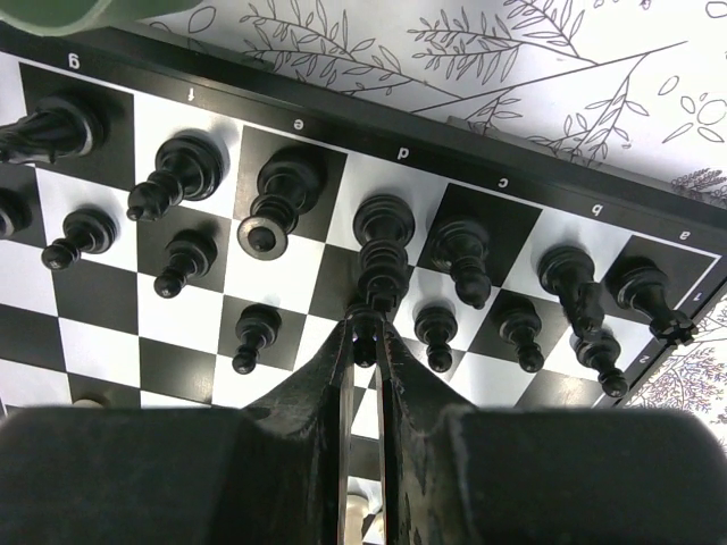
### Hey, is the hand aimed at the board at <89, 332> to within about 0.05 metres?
no

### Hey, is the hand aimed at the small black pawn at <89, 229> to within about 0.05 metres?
no

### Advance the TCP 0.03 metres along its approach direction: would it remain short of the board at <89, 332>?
no

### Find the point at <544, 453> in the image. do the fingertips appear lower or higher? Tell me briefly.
In the image, the fingertips appear higher than the point at <544, 453>.

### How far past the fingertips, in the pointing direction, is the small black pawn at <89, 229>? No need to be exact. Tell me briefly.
Roughly 0.02 metres.

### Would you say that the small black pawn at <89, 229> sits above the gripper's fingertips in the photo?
Yes.

